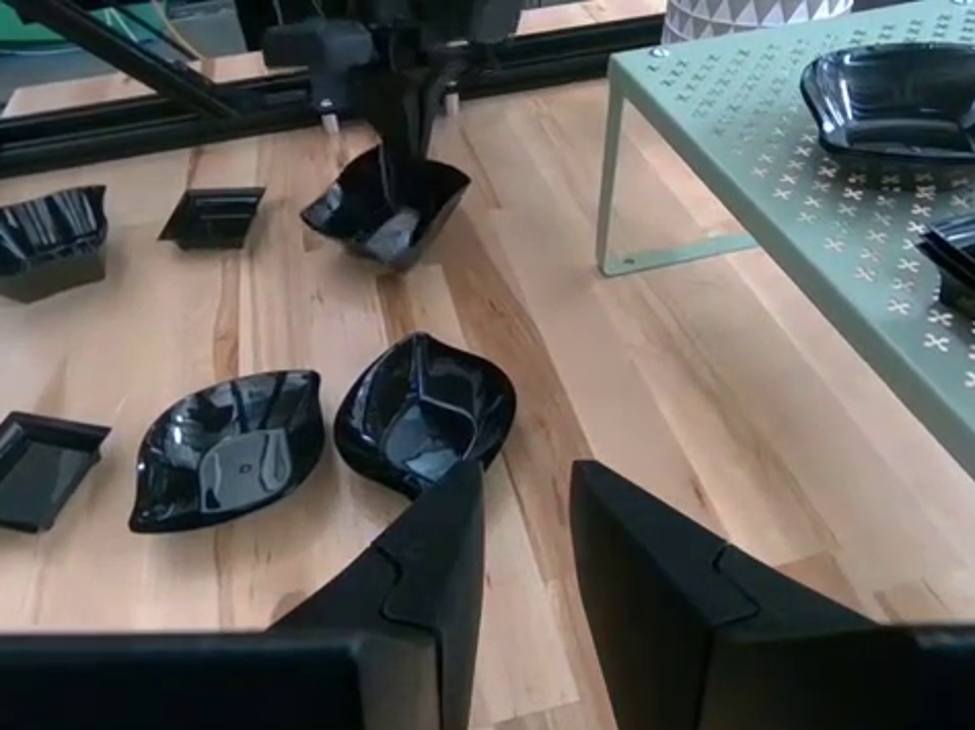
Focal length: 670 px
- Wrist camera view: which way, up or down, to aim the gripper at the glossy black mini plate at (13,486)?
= down
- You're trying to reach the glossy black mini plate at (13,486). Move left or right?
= left
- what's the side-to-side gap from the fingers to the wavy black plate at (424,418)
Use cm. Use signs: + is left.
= +3.3
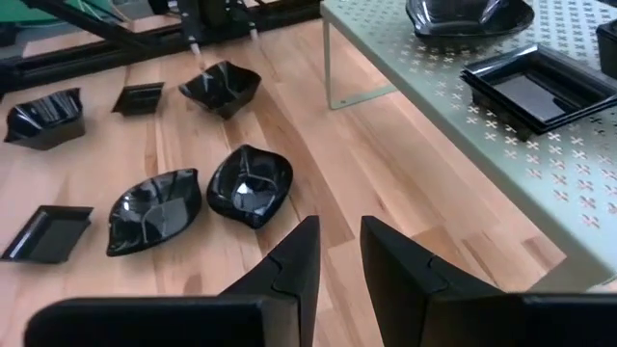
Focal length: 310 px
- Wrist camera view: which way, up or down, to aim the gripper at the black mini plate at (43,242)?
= down
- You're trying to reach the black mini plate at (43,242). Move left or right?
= left
